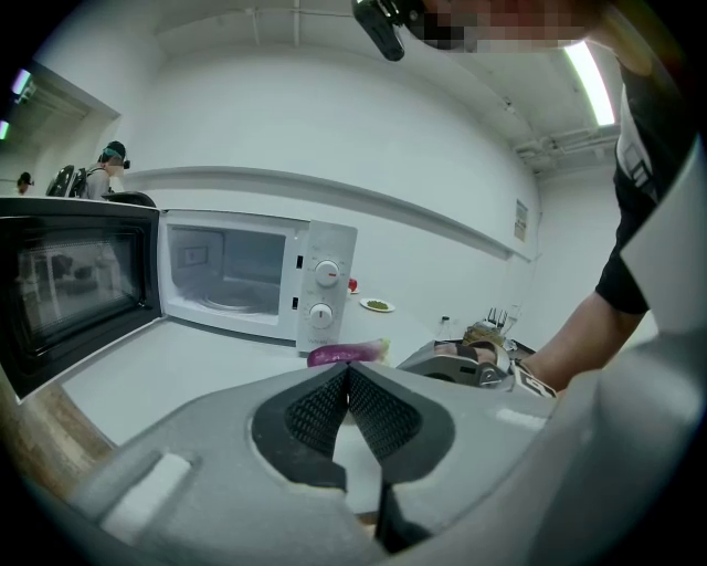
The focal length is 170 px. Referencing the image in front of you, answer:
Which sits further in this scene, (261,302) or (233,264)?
(233,264)

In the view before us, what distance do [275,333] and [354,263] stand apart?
1.187 metres

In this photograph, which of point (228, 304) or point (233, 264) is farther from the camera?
point (233, 264)

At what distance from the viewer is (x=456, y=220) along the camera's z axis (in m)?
1.462

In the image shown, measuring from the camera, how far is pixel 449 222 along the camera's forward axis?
5.056 ft

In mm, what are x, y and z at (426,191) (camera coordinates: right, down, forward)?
(697, -799, 1333)

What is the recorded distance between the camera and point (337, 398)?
87 mm

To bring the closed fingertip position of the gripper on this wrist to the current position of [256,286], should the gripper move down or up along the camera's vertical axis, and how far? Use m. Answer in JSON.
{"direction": "up", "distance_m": 0.030}

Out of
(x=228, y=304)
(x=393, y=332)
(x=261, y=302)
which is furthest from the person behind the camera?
(x=393, y=332)

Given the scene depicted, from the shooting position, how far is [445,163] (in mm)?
1313

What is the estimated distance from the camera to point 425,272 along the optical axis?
163.8 centimetres

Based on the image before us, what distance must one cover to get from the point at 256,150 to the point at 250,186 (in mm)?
289

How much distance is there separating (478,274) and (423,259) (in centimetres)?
93.8

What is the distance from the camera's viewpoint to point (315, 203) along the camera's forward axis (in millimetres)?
1290

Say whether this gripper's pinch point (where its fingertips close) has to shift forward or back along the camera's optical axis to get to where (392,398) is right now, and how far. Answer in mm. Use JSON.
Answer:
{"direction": "back", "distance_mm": 45}

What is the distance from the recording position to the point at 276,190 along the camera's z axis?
47.28 inches

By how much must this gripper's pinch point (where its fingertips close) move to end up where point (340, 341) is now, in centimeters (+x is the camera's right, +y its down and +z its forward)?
(-3.1, 9.7, 28.5)

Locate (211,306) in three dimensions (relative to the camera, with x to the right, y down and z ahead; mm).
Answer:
(-314, 61, 313)

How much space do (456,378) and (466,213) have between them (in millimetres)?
1903

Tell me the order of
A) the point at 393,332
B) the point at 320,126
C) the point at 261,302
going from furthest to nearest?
the point at 320,126 > the point at 393,332 > the point at 261,302

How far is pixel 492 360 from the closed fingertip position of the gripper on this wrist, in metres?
0.153

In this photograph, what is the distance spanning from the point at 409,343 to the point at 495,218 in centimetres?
218.0

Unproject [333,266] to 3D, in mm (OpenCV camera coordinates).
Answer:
(-27, -20, 259)

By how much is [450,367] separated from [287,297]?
280mm

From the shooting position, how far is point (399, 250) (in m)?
1.525

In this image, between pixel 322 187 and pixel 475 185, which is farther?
pixel 475 185

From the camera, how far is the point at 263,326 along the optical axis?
1.025 feet
